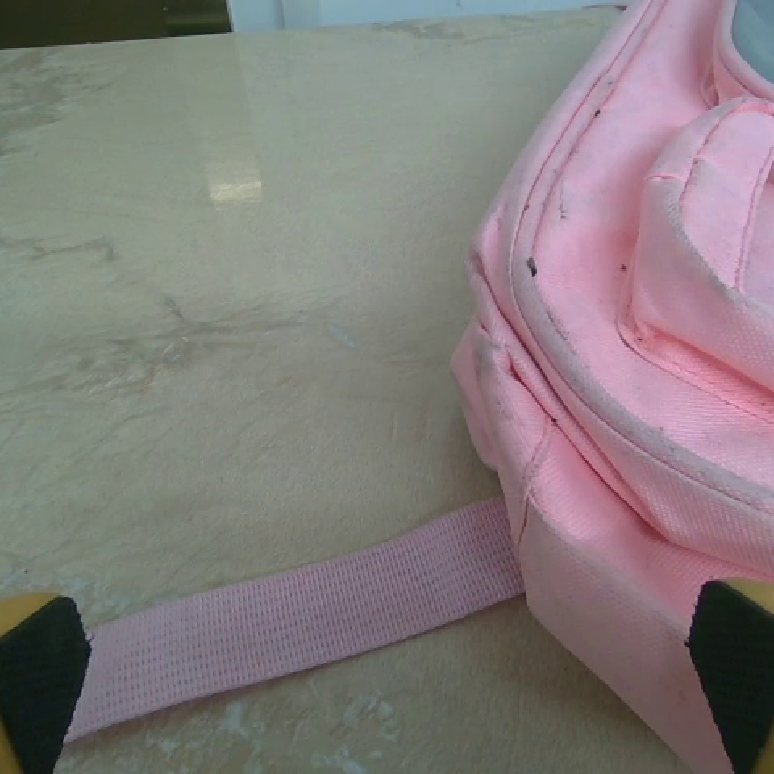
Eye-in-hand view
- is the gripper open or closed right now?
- it's open, with a wide gap between the two jaws.
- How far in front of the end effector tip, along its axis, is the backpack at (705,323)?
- 2.1 inches
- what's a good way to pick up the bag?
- grip a fold of the fabric or a strap firmly and lift slowly, since the soft material can sag and shift.
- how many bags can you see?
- just one
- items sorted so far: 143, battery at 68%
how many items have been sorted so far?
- 143 items have been sorted so far.
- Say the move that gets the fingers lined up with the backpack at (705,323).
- right by 2.5 inches and up by 1.1 inches
